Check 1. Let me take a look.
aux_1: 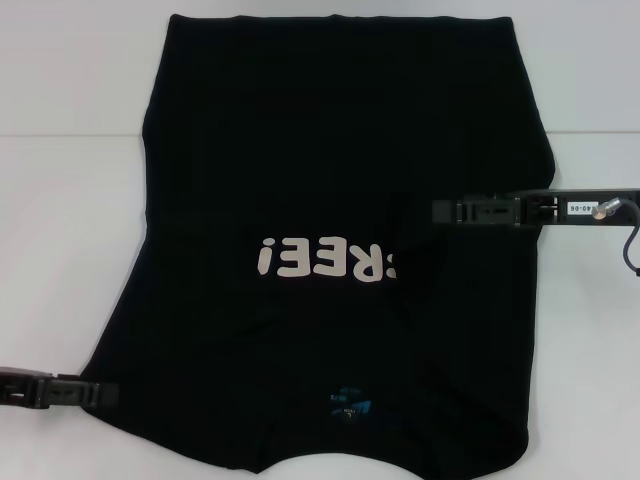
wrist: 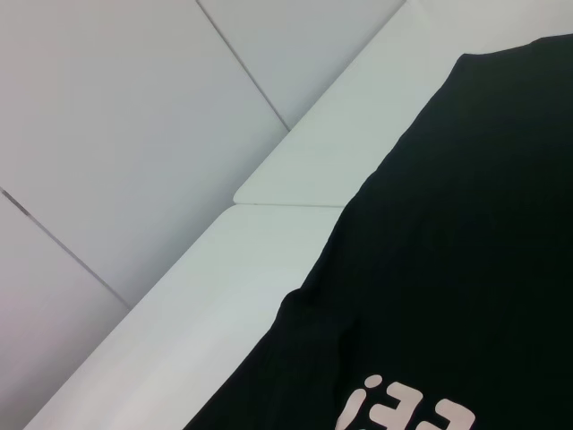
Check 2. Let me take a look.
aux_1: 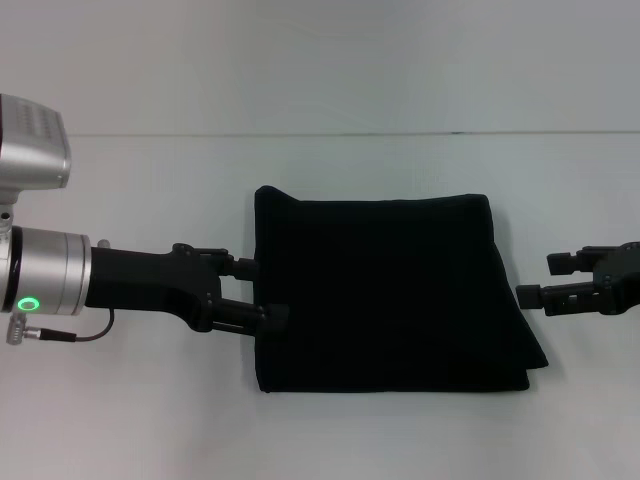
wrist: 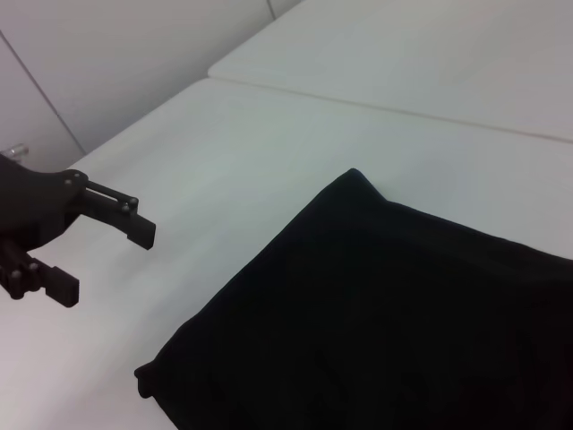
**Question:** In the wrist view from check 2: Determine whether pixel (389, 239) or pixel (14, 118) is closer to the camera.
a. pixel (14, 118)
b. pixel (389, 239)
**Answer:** b

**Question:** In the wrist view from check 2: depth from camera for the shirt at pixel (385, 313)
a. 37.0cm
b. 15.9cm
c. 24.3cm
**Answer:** a

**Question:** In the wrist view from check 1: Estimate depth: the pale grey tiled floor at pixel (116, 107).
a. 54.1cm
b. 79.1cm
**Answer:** b

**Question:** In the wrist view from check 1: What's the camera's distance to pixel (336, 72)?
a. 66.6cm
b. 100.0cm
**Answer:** b

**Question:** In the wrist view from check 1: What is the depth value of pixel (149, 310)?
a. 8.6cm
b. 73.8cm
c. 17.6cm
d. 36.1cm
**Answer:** b

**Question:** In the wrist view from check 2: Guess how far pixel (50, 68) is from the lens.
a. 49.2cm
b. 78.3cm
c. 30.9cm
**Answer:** b

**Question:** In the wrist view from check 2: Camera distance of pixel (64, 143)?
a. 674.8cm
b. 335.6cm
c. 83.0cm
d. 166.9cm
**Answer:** c

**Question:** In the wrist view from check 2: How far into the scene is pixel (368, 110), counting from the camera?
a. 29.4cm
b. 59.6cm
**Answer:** b

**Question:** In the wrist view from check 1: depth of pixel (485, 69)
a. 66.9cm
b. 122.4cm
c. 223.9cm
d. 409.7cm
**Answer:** a

